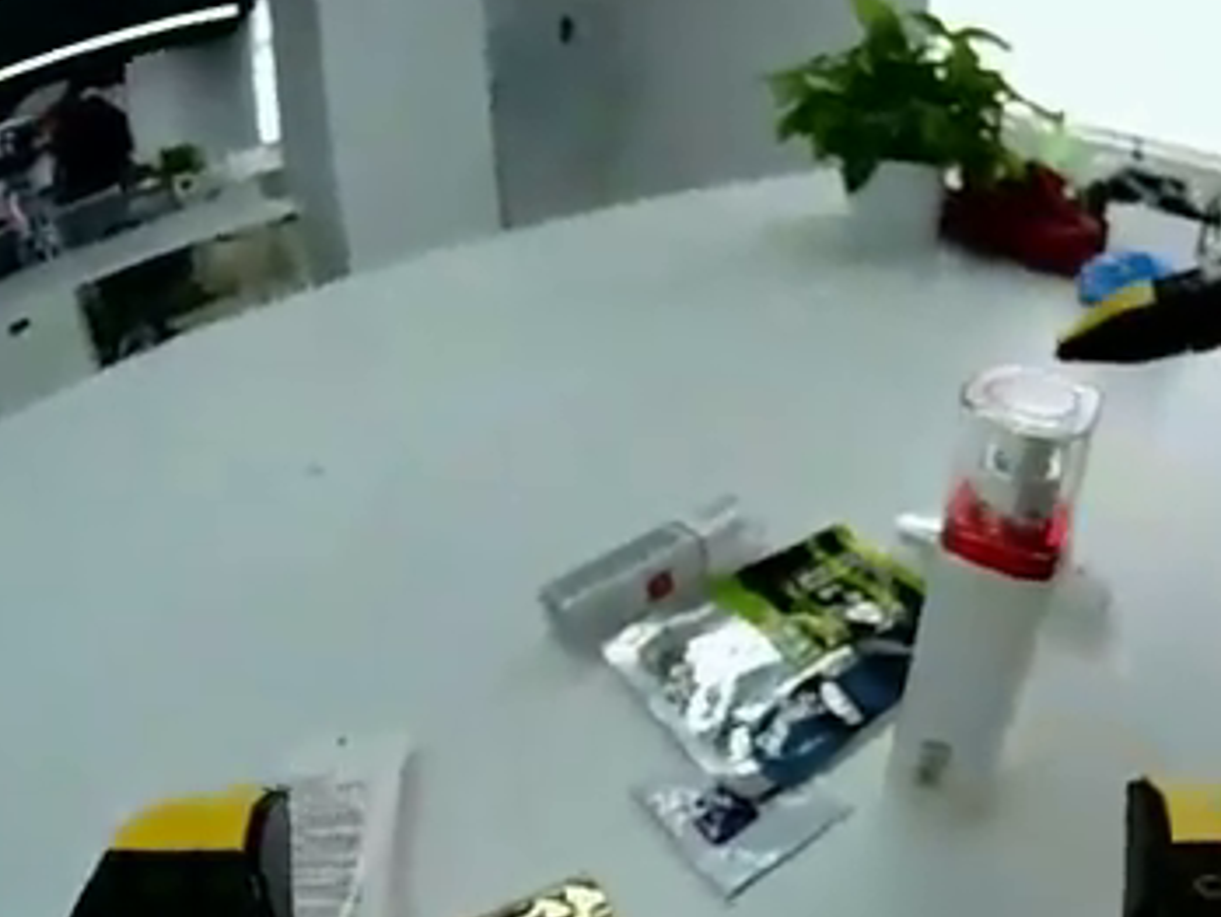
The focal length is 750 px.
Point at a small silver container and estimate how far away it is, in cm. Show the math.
Location: (638, 568)
Opposite edges: (636, 536), (673, 611)
Size in pixels = √((673 − 636)² + (611 − 536)²) = 84 px
Physical size ≈ 4.1 cm
Distance from the camera = focal length × physical size / size in pixels = 750 × 4.1 / 84 = 36.6 cm
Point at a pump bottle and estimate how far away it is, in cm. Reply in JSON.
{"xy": [981, 579], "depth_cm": 19.8}
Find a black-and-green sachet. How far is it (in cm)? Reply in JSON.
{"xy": [778, 659], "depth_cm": 32.2}
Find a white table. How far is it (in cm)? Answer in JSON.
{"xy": [194, 561], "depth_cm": 39.8}
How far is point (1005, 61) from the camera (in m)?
1.875
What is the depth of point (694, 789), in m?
0.268
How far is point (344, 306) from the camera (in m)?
0.855
